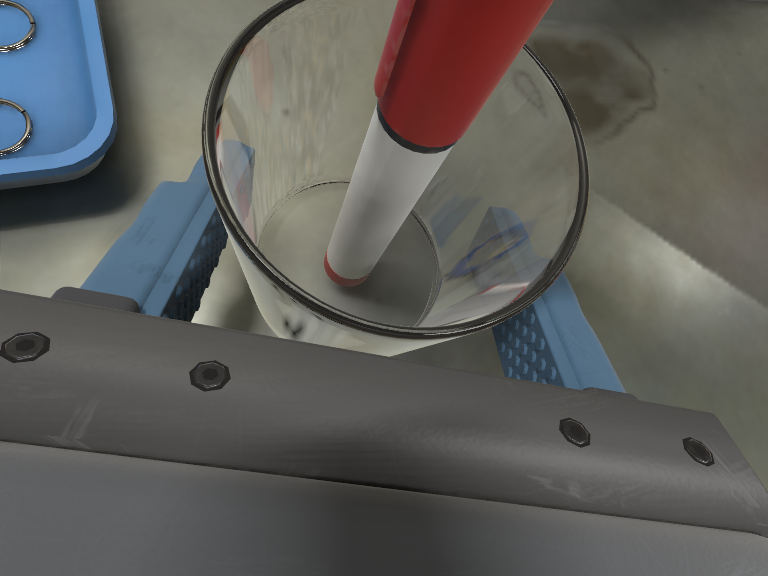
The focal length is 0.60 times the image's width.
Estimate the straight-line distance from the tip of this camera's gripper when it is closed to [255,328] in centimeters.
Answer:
6.1

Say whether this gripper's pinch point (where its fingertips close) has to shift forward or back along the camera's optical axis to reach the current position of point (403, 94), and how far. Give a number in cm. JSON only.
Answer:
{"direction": "back", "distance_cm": 7.4}

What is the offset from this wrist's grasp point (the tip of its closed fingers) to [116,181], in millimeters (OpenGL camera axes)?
(-92, 12, -21)

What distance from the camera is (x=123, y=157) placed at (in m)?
0.174

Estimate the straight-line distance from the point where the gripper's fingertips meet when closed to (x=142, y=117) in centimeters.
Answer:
9.9

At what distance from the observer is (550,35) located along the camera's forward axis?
0.237m

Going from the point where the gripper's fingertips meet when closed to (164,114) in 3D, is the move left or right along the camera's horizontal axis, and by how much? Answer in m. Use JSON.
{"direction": "left", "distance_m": 0.079}

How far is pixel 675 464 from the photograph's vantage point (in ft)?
0.223

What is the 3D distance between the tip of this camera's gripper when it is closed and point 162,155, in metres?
0.086

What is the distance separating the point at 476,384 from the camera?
0.228ft

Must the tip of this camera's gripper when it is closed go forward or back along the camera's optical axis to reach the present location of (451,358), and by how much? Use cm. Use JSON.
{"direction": "forward", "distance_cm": 3.1}

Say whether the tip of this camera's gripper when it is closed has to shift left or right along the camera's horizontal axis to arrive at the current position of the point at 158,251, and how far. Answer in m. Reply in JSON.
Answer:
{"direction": "left", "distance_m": 0.039}

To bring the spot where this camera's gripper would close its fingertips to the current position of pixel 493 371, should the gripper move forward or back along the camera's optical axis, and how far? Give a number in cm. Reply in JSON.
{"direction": "forward", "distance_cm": 3.4}

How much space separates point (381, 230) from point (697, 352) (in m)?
0.169

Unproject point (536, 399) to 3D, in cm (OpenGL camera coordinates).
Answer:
(2.3, -1.7, -7.0)

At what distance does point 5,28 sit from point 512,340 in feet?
0.682

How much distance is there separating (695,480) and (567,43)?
9.13 inches

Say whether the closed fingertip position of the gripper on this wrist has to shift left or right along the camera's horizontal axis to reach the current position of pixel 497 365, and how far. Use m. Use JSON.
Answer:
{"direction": "right", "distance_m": 0.049}

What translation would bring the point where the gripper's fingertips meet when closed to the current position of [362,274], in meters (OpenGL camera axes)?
(-0.002, -0.022, -0.006)

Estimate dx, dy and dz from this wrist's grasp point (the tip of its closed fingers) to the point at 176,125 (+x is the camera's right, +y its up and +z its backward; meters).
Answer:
(-0.075, 0.036, -0.031)
